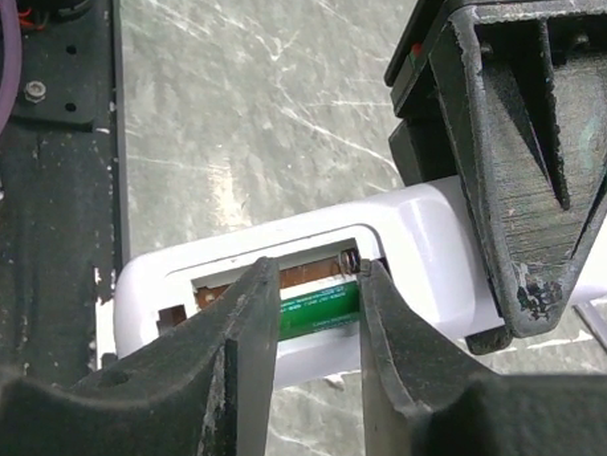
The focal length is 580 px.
Straight-line distance, gripper fingertips to the green battery? Use millimeters. Use a full sentence.
The distance separating the green battery from the fingertips is 11 mm.
